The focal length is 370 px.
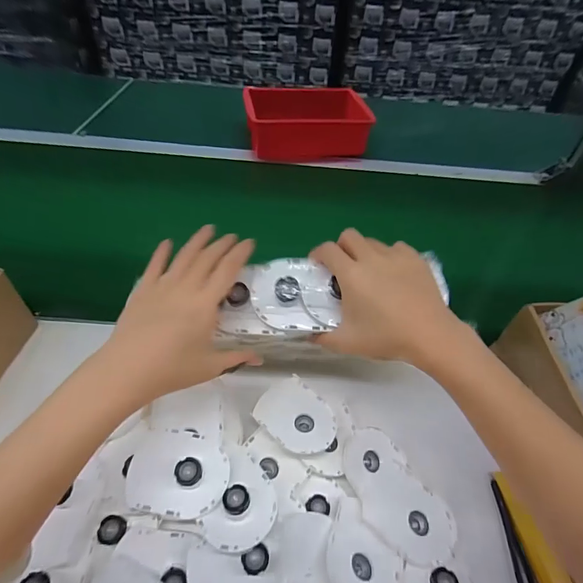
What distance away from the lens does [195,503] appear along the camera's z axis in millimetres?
272

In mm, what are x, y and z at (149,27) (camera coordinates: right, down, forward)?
(-718, -1338, 1875)

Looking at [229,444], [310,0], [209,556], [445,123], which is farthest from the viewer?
[310,0]

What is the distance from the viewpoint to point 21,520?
0.195m

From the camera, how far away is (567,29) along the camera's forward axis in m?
1.805

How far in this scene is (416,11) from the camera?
1768 millimetres

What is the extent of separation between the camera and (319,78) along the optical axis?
6.440 feet

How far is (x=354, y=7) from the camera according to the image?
1.779 m

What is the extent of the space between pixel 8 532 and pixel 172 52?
2.286 meters

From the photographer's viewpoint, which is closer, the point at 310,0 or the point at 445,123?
the point at 445,123

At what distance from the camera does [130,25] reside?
6.147 ft

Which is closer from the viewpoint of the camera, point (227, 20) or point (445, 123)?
point (445, 123)

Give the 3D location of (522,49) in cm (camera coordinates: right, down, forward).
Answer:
(116.5, -122.2, 185.8)

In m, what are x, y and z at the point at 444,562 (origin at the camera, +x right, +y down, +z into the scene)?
(0.118, 0.210, 0.287)

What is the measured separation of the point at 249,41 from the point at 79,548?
2168mm

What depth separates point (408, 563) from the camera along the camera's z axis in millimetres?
288

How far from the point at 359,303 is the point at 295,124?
56.5cm

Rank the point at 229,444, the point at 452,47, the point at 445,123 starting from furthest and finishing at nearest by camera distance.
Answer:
the point at 452,47 > the point at 445,123 > the point at 229,444

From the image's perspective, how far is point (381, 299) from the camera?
9.83 inches

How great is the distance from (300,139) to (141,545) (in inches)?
26.83

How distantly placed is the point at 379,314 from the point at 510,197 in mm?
770

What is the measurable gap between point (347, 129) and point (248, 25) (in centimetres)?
152.3
